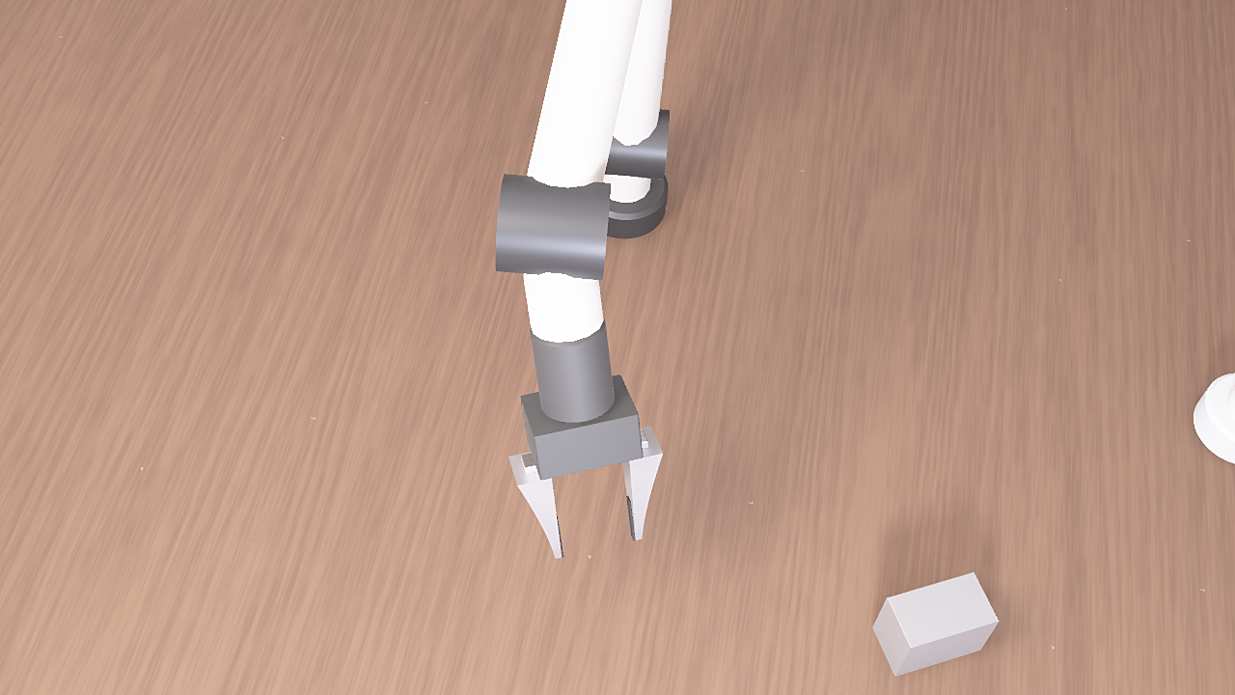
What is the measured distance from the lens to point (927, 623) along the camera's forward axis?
3.724 feet

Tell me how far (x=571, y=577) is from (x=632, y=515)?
0.148 metres

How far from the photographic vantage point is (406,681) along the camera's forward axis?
114.3cm

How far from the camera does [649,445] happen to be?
1.045 m

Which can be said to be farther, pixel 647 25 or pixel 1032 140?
pixel 1032 140

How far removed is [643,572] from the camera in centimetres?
120.6

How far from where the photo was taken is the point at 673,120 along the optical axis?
1487 millimetres

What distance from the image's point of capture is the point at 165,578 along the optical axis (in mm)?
1178

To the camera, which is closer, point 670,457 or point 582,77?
point 582,77

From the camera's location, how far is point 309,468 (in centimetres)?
124.1

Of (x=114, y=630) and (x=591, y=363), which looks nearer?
(x=591, y=363)

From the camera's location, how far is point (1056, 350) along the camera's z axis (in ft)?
4.449

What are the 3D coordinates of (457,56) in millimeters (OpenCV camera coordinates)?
(-160, -291, 1518)

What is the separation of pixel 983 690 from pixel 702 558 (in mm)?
239

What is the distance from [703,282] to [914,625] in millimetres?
388

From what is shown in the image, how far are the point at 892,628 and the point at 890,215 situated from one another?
44.5cm

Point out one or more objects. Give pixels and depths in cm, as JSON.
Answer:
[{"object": "box", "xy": [935, 624], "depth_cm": 113.5}]

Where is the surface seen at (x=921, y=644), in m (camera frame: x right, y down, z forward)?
(0.226, 0.220, 1.126)
